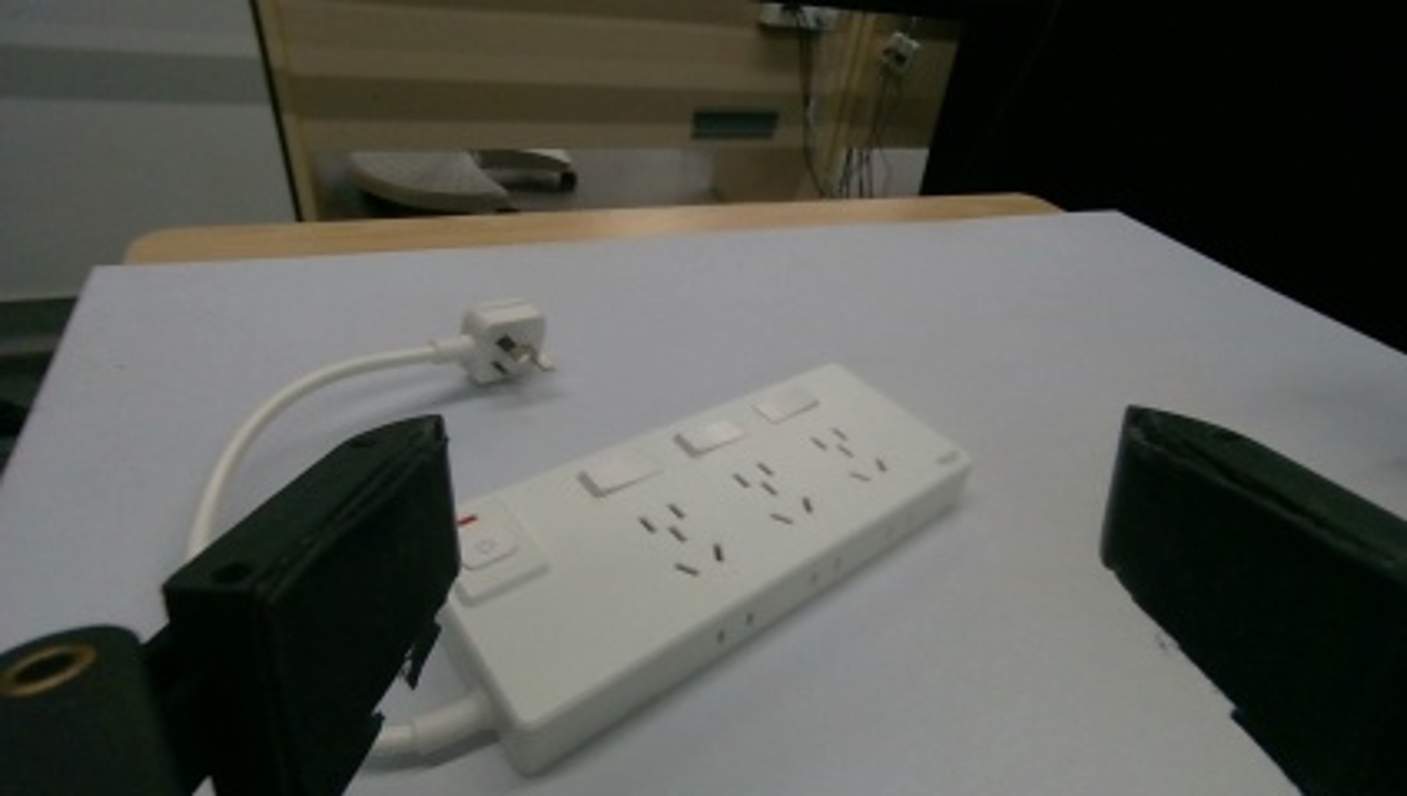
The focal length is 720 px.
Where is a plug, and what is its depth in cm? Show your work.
Location: (506, 323)
Edges: (494, 304), (510, 375)
Size in pixels = sqrt((510 - 494)**2 + (375 - 304)**2) = 73 px
Real size ~ 3.5 cm
Depth = focal length * real size / size in pixels = 720 * 3.5 / 73 = 34.5 cm
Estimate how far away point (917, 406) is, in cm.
38.1
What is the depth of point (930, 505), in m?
0.302
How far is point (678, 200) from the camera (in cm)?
221.5
